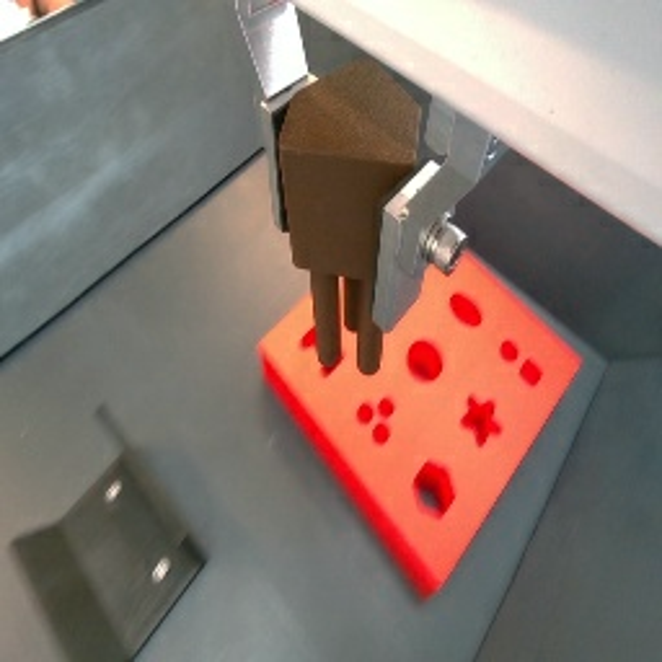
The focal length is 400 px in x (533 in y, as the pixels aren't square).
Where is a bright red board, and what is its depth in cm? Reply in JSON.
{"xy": [466, 384], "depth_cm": 38.8}
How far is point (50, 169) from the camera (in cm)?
45.7
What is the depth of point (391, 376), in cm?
38.9
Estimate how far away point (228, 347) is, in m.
0.455
